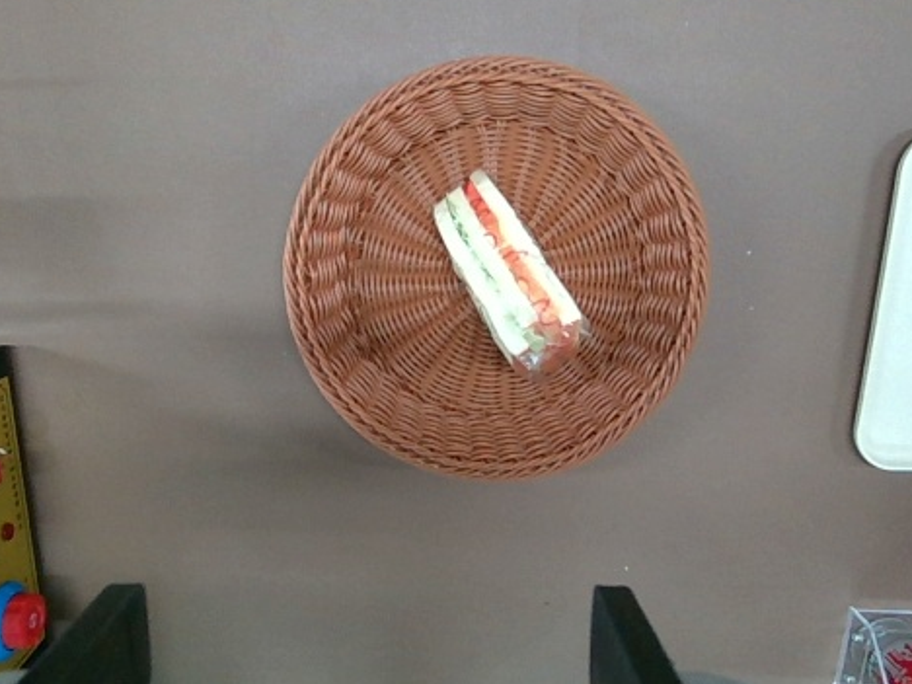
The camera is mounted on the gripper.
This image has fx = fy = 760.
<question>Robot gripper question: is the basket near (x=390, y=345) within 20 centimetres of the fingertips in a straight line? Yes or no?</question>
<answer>no</answer>
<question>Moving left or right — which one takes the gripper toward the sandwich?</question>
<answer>right</answer>
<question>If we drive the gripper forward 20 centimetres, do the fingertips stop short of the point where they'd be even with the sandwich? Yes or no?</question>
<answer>yes</answer>
